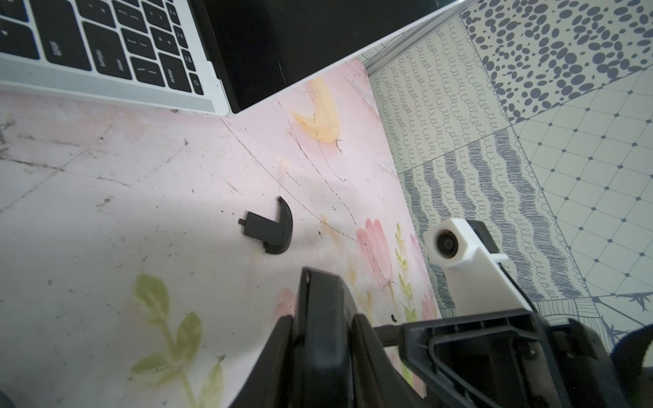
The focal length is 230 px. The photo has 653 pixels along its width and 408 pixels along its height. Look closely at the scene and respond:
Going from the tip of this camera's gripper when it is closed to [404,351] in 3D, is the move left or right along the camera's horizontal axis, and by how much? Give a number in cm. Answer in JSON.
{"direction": "right", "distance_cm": 3.8}

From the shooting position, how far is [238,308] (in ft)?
0.528

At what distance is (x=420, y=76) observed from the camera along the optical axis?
0.672 meters

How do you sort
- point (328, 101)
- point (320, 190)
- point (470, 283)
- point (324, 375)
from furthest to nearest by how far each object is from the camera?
1. point (328, 101)
2. point (320, 190)
3. point (470, 283)
4. point (324, 375)

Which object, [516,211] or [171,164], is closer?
[171,164]

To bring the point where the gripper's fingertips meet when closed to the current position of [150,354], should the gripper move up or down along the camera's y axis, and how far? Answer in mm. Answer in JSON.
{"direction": "down", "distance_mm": 25}

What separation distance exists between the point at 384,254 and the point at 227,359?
0.292 meters

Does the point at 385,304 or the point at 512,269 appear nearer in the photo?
the point at 385,304

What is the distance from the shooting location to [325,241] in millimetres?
265

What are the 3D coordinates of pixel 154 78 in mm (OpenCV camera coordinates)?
(-113, -76, 154)

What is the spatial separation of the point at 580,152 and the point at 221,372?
69.4 cm

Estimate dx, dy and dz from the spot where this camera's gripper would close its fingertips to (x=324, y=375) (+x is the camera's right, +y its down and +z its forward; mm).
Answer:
(0, -7, -35)

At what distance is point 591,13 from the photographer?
46.7 cm

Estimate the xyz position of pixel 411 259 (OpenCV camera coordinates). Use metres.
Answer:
(0.187, 0.120, 0.483)

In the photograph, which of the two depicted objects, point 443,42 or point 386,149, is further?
point 443,42

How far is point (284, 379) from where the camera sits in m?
0.061

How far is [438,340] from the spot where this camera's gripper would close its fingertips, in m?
0.061

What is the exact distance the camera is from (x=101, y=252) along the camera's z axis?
115mm

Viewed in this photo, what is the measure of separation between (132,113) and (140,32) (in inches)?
2.25

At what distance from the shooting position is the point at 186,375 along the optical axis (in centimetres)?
12.7

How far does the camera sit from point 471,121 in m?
0.584

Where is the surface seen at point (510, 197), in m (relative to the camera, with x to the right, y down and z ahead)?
(0.433, -0.003, 0.527)

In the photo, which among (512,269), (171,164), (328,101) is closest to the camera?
(171,164)

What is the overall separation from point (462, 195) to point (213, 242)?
0.609 meters

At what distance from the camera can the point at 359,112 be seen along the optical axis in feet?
1.686

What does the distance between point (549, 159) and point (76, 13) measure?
72.5cm

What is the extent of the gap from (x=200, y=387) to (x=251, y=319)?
45mm
